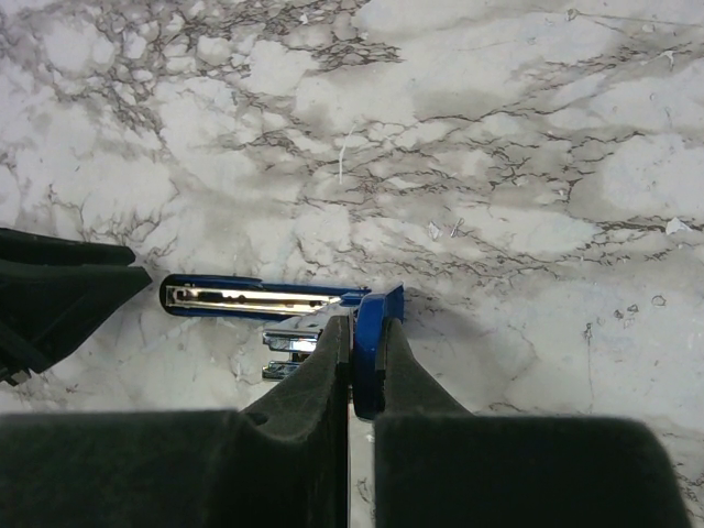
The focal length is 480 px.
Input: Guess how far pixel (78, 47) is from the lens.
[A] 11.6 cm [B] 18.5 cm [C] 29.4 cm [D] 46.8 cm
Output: [D] 46.8 cm
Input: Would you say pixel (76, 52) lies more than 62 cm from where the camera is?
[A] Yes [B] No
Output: [B] No
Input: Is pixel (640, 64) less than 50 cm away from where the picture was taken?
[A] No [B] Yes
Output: [B] Yes
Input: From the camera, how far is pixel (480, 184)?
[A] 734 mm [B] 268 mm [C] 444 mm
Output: [B] 268 mm
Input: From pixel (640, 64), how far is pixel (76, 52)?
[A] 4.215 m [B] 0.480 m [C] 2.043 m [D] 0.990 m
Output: [B] 0.480 m
